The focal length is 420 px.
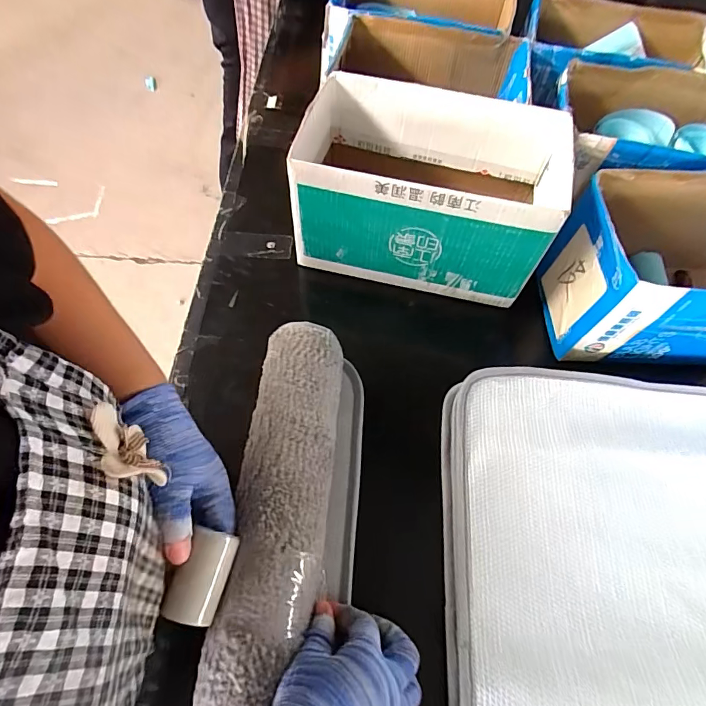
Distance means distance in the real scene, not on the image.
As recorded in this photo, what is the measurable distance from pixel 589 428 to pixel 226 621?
39.5 cm

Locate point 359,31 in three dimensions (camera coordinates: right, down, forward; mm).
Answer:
(9, -465, 609)

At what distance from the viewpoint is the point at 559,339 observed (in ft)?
1.703

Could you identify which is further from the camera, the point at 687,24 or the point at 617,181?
the point at 687,24

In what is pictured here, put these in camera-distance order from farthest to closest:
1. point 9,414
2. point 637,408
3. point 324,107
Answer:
1. point 324,107
2. point 637,408
3. point 9,414

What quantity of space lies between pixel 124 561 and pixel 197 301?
1.297 ft

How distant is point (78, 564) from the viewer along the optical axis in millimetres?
185

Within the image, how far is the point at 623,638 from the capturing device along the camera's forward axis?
14.24 inches

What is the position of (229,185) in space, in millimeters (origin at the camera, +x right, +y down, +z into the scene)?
(-195, -263, 662)

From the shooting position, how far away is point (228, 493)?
0.360 m

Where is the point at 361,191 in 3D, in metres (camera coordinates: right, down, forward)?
(0.009, -0.171, 0.445)

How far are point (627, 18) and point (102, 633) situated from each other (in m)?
0.955

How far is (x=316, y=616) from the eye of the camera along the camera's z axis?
0.354 meters

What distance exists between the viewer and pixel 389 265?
53.4 cm

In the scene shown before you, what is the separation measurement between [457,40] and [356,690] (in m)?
0.753

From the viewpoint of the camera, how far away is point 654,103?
0.599 metres

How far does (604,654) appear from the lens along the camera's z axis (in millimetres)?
357

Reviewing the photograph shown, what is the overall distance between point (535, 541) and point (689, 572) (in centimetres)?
14.2

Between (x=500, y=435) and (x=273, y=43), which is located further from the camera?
(x=273, y=43)

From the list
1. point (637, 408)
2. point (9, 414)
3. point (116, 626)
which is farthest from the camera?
point (637, 408)

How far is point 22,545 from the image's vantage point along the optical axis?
164 mm

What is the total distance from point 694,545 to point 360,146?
591mm

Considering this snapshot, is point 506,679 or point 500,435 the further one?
point 500,435
